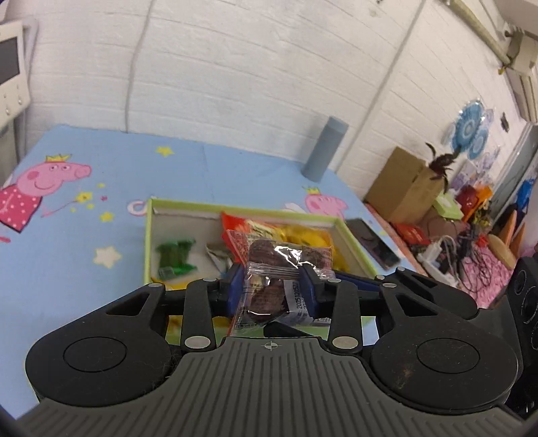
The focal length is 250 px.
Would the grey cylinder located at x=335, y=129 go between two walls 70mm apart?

yes

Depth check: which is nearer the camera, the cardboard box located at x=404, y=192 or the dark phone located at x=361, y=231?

the dark phone

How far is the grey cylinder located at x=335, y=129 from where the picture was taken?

621mm

